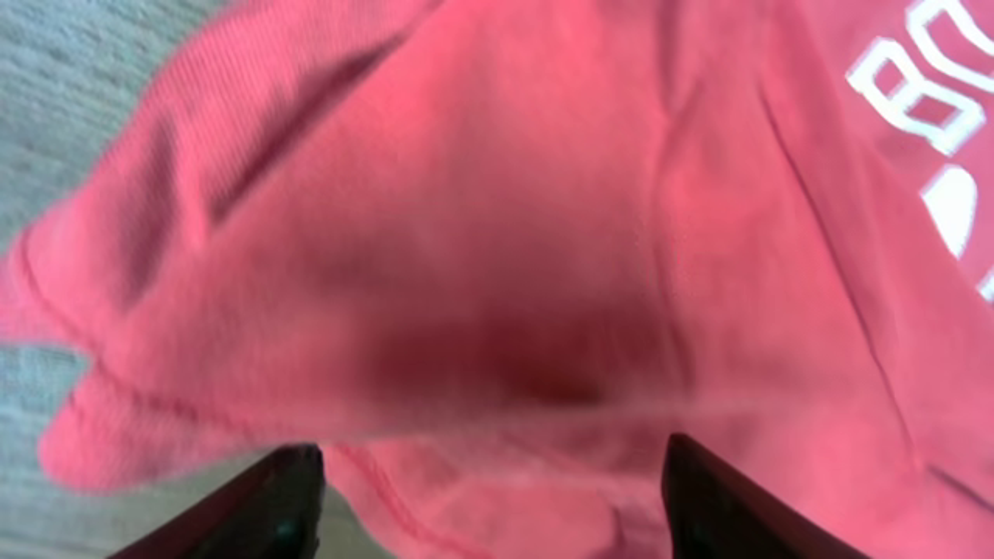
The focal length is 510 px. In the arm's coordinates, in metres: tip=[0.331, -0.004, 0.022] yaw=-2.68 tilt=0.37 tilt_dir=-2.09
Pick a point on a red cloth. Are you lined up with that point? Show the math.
Red cloth: at (474, 239)
Where the gripper would land: (453, 382)
Gap right in the image ≈ 0.005 m
Gap up in the image ≈ 0.035 m
Image right, in the arm's axes = (cos(yaw), sin(yaw)) = (cos(-2.68), sin(-2.68)) = (-0.895, -0.445)
Image up, in the arm's axes = (-sin(yaw), cos(yaw)) = (0.445, -0.895)
Move = gap right · image right + gap up · image up = 0.005 · (-0.895, -0.445) + 0.035 · (0.445, -0.895) = (0.011, -0.034) m
New position = tip + move = (0.331, -0.004) + (0.011, -0.034) = (0.342, -0.038) m
Distance to move = √(0.011² + (-0.034)²) = 0.036 m
Lined up (within 0.02 m)? 0.036 ≥ 0.02, so no
